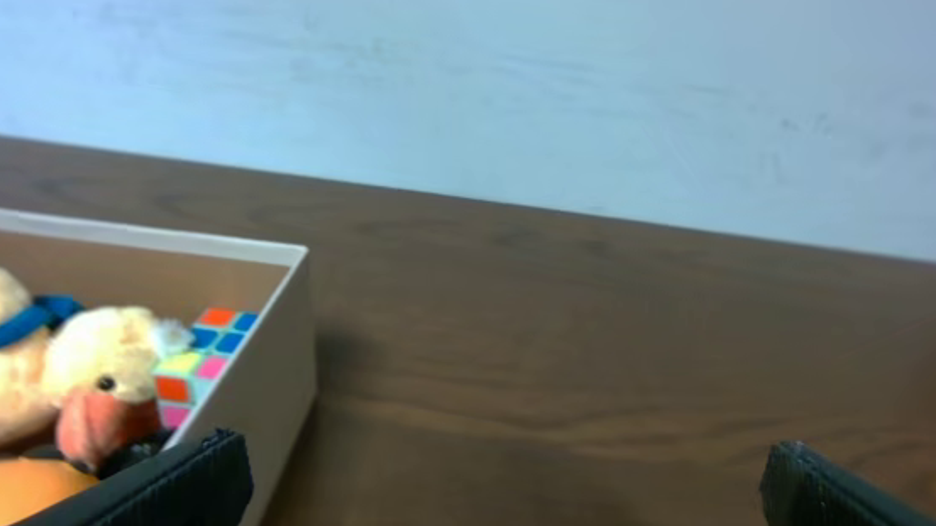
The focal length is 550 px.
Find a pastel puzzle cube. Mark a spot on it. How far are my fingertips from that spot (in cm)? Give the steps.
Where the fingertips would meet: at (499, 480), depth ≈ 9.5 cm
Pastel puzzle cube: at (188, 372), depth ≈ 25.5 cm
Ahead = object depth − fingertip depth = 25.5 − 9.5 = 16.0 cm
Right of the fingertips ≈ -14.6 cm
Down from the fingertips ≈ 0.9 cm
Total distance = √(ahead² + right² + down²) = √(16.0² + (-14.6)² + 0.9²) = 21.7 cm
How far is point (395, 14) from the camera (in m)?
0.510
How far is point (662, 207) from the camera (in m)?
0.607
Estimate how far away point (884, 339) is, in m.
0.471
